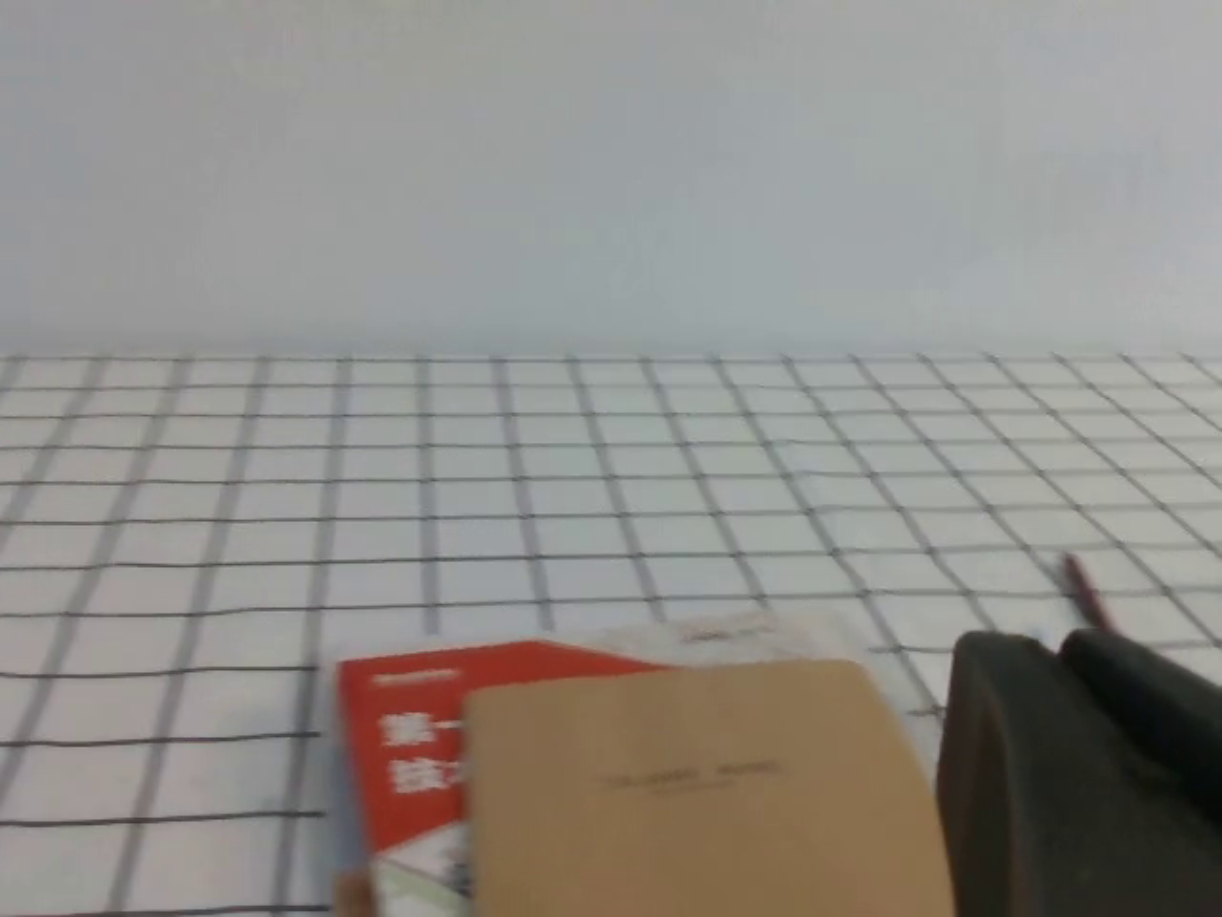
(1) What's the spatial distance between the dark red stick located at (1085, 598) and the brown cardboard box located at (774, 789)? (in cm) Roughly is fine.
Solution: About 24 centimeters
